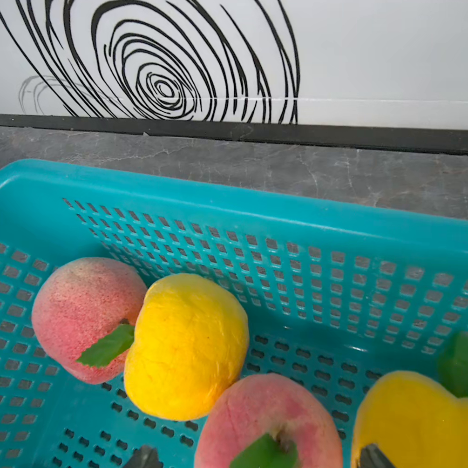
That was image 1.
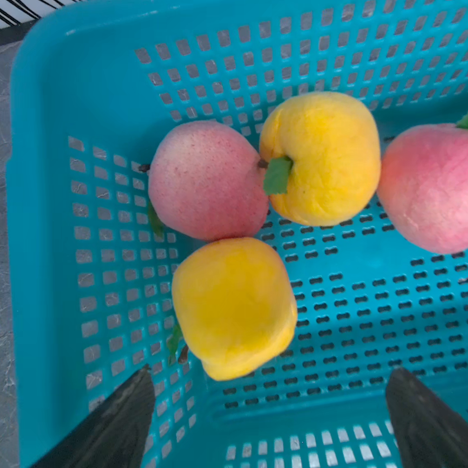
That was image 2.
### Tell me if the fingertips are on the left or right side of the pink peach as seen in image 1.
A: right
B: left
A

